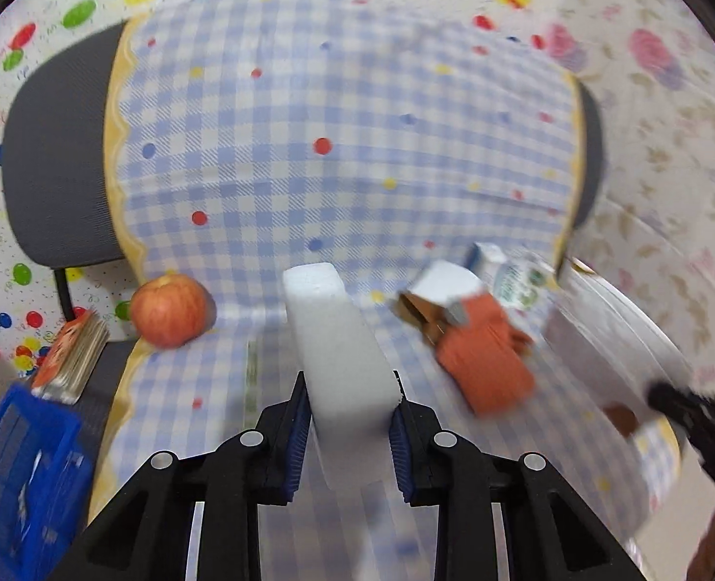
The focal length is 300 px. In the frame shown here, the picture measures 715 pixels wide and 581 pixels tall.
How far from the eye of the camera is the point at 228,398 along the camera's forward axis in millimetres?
216

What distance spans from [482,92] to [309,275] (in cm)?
29.4

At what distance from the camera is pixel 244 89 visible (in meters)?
0.202

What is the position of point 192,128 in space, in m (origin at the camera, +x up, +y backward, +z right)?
(0.142, -0.205, -0.139)

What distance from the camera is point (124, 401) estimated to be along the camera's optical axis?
197 millimetres

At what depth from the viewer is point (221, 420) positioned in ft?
0.651

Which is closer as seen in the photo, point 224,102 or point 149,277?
point 224,102

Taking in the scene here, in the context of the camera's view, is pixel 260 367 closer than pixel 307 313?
No

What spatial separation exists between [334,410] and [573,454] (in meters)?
0.239

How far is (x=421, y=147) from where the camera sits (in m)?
0.272

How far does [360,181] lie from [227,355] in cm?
20.3

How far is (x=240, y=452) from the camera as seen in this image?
6.6cm

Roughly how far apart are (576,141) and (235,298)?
0.504 meters

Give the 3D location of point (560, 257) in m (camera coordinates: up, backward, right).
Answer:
(0.057, -0.410, 0.329)

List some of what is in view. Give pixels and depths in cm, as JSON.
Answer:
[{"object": "apple", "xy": [171, 310], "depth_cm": 23.6}, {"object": "white foam block", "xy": [338, 344], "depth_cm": 11.1}]

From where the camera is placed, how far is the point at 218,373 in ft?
0.779

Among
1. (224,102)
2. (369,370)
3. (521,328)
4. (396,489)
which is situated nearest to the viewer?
(369,370)

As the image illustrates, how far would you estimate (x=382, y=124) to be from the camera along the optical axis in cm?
25.0
